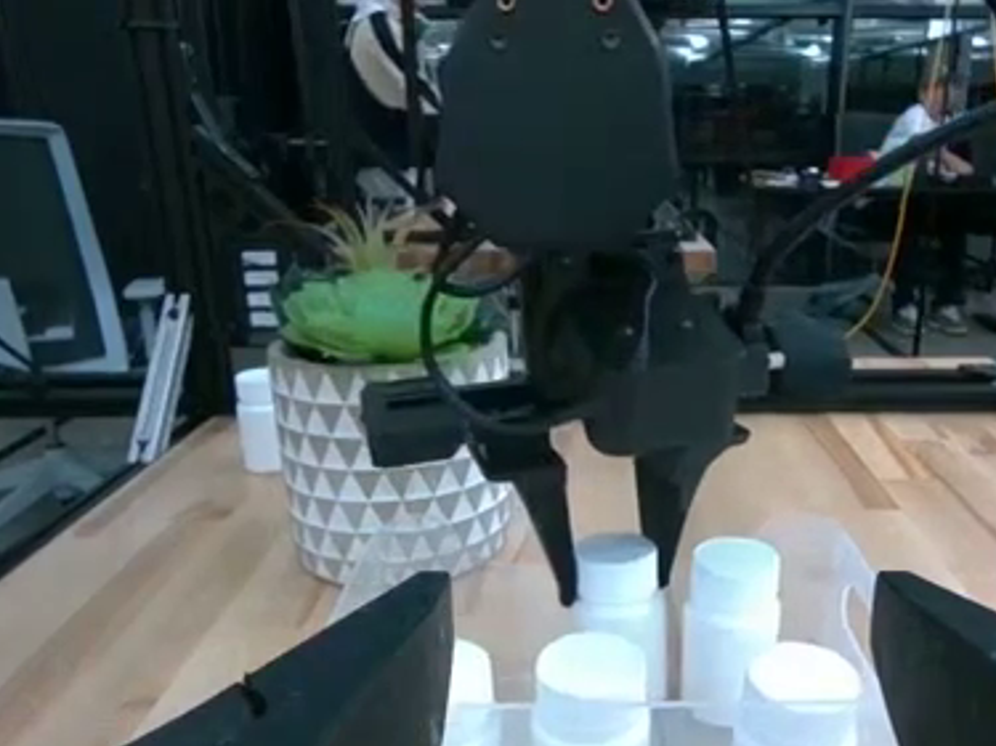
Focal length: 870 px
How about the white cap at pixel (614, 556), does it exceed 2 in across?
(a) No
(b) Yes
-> (a) No
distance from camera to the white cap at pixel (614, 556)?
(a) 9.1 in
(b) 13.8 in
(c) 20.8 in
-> (b) 13.8 in
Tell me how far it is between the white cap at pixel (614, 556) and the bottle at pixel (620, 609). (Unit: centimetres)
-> 2.1 cm.
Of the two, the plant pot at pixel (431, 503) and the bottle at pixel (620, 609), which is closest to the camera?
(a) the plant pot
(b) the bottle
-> (b) the bottle
